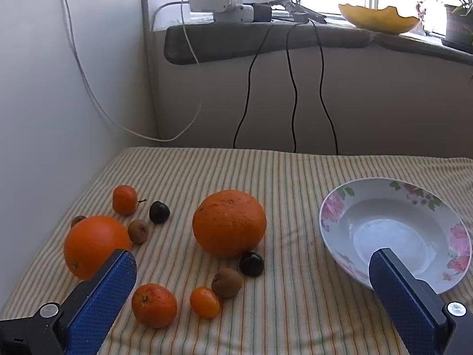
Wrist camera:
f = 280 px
Standing equally far from each, which of the kiwi @ [227, 282] or the orange @ [229, 221] would call for the shorter focal length to fill the shot? Answer: The orange.
Is it false that the kiwi @ [227, 282] is bigger than the orange @ [229, 221] in real life? Answer: Yes.
If the items were listed from top to bottom as they appear in the image, would the orange @ [229, 221] come before the kiwi @ [227, 282]? Answer: Yes.
